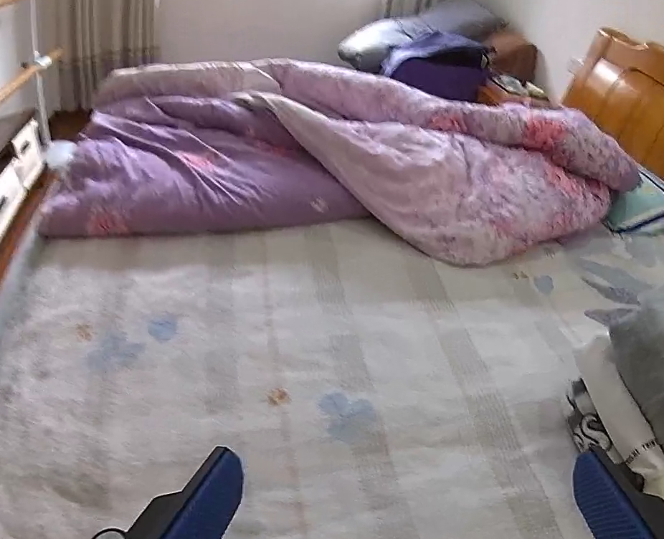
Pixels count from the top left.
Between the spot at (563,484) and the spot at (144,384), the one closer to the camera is the spot at (563,484).
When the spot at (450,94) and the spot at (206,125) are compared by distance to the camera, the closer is the spot at (206,125).
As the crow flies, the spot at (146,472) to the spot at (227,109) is 37.8 inches.
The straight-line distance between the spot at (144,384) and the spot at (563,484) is 27.3 inches.
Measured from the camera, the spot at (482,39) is 91.7 inches away.
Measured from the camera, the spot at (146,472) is 21.3 inches away.
